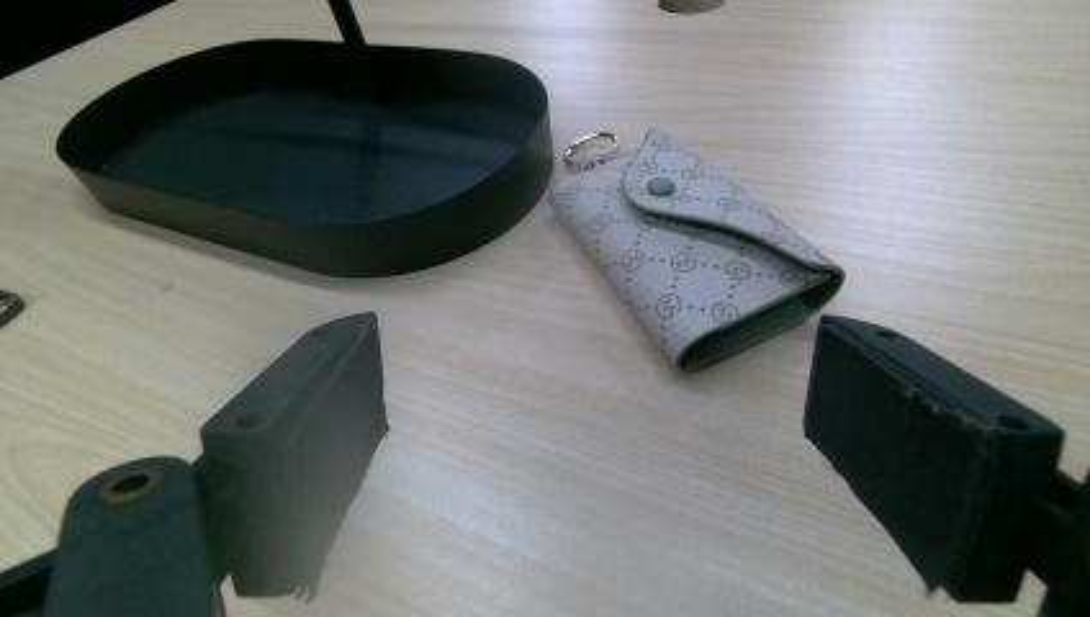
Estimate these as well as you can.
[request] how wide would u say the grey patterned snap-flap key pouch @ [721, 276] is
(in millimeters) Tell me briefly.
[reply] The grey patterned snap-flap key pouch @ [721, 276] is roughly 61 mm across.
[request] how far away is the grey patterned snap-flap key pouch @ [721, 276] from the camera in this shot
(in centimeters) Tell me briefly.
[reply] The grey patterned snap-flap key pouch @ [721, 276] sits 18.7 cm from the camera.
